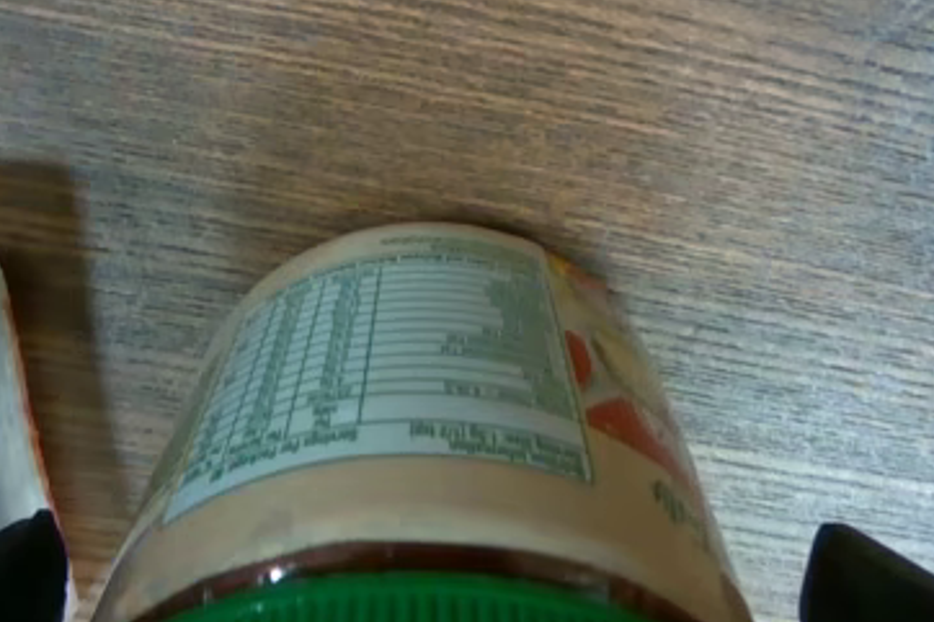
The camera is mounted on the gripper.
**Question:** my fingertips and the green-lidded jar seen at (x=421, y=551): how far apart?
[A] 3.7 cm
[B] 7.5 cm
**Answer:** [A]

